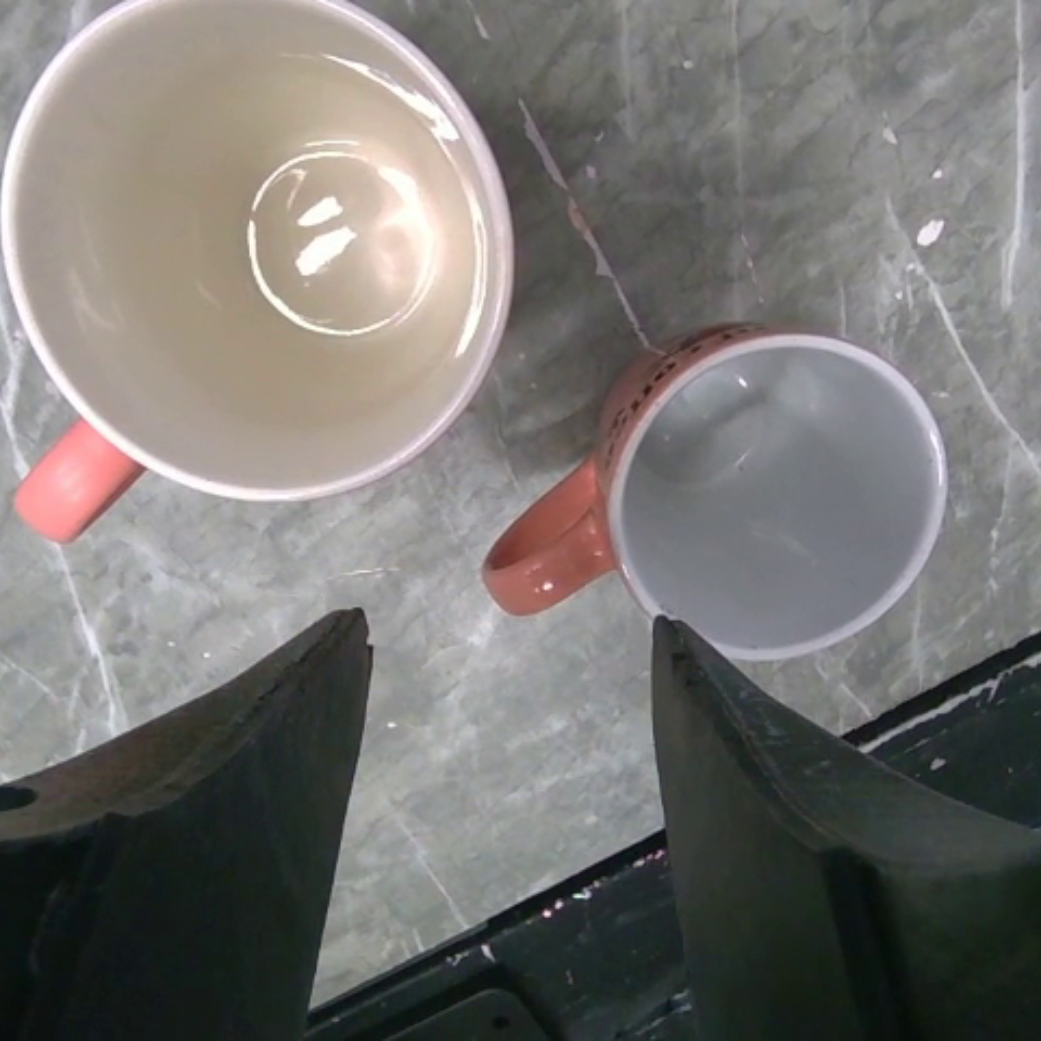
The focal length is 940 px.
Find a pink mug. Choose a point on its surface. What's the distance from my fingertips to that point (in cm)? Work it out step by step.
Where the fingertips would meet: at (507, 636), depth ≈ 14.9 cm
Pink mug: at (259, 239), depth ≈ 24.2 cm
Forward = object depth - fingertip depth = 24.2 - 14.9 = 9.3 cm
Right of the fingertips ≈ -6.8 cm
Down from the fingertips ≈ -9.2 cm
Total distance = √(forward² + right² + down²) = √(9.3² + (-6.8)² + (-9.2)²) = 14.7 cm
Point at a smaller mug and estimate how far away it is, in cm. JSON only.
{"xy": [749, 497], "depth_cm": 26.3}
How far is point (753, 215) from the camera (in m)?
0.256
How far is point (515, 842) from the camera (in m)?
0.312
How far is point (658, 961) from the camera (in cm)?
32.9
